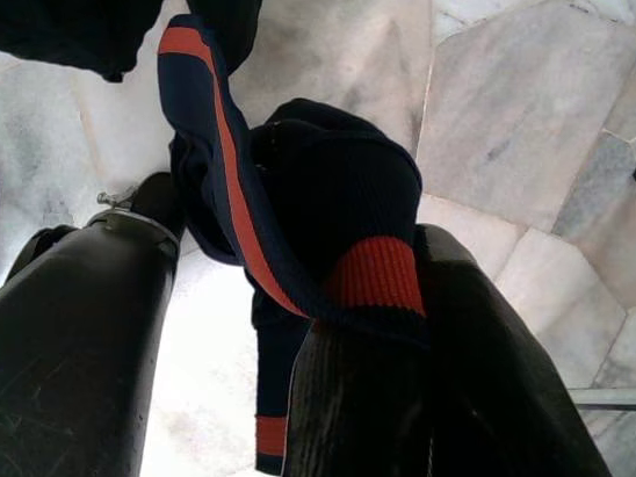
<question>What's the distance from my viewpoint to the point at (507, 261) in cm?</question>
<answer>71.8</answer>
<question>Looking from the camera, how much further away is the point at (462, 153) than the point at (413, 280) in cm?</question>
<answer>60.3</answer>
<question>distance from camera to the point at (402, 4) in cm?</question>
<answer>61.0</answer>
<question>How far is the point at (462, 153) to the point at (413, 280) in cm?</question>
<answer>64.5</answer>
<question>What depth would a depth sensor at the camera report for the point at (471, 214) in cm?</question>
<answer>69.0</answer>
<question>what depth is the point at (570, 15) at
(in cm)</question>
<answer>65.7</answer>
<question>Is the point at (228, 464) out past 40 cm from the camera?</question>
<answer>yes</answer>
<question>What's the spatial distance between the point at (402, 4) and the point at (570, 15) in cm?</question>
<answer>25.5</answer>
